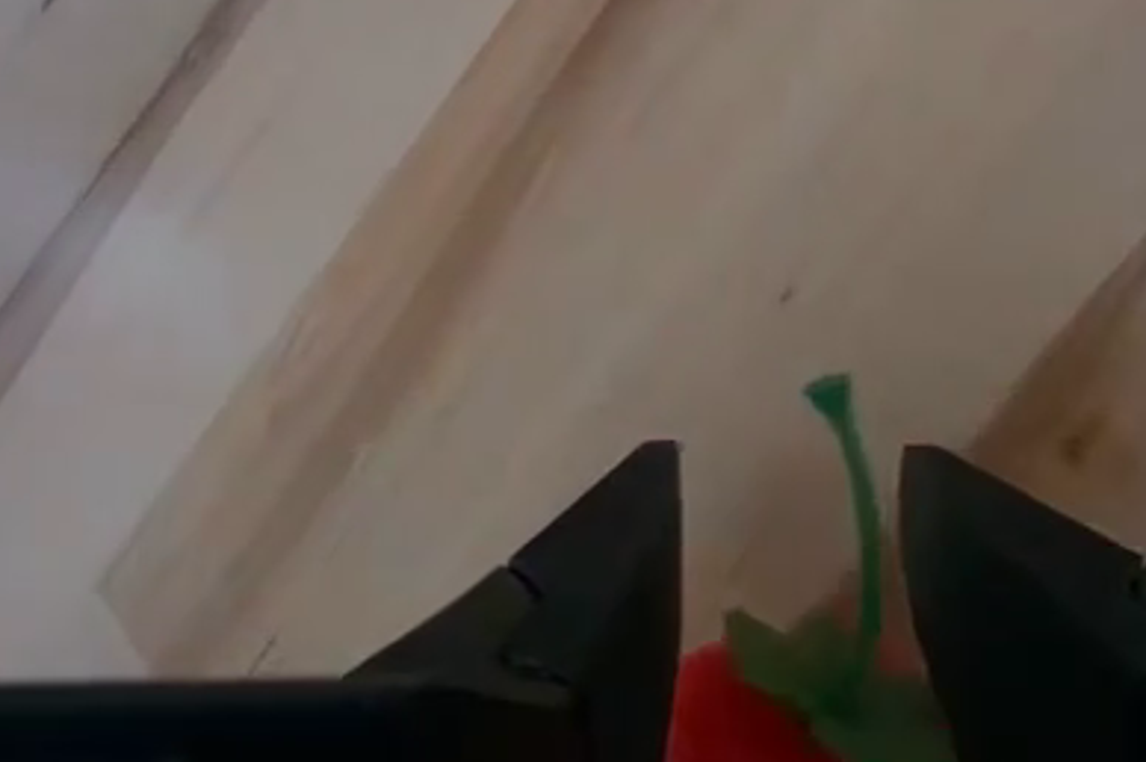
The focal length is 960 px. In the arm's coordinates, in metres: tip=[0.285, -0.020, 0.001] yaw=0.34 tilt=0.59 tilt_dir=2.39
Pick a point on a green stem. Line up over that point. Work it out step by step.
Green stem: at (866, 547)
Going straight down, the gripper lands at: (818, 496)
Offset right in the image ~ 0.006 m
Offset up in the image ~ -0.007 m
Image right, in the arm's axes = (cos(yaw), sin(yaw)) = (cos(0.34), sin(0.34)) = (0.943, 0.333)
Image up, in the arm's axes = (-sin(yaw), cos(yaw)) = (-0.333, 0.943)
Move = offset right * image right + offset up * image up = 0.006 * (0.943, 0.333) + (-0.007) * (-0.333, 0.943) = (0.008, -0.005) m
Goal = tip + move = (0.285, -0.020) + (0.008, -0.005) = (0.293, -0.025) m
Length of the move = sqrt(0.008**2 + (-0.005)**2) = 0.009 m
Lined up to begin with (within 0.02 m)? 0.009 < 0.02, so yes
